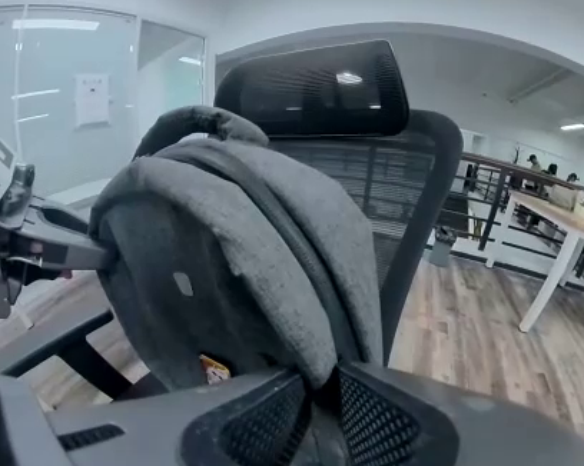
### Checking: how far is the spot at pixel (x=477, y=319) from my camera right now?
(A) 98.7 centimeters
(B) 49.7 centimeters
(A) 98.7 centimeters

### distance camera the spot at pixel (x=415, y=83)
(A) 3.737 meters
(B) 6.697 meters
(A) 3.737 meters

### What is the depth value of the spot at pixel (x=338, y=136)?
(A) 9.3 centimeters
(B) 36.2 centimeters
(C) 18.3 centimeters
(B) 36.2 centimeters

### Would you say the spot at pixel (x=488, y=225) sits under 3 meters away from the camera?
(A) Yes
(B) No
(A) Yes

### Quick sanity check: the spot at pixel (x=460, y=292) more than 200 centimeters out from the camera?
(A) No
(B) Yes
(A) No

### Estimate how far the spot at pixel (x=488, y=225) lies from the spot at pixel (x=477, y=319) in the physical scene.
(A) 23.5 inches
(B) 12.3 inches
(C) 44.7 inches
(C) 44.7 inches

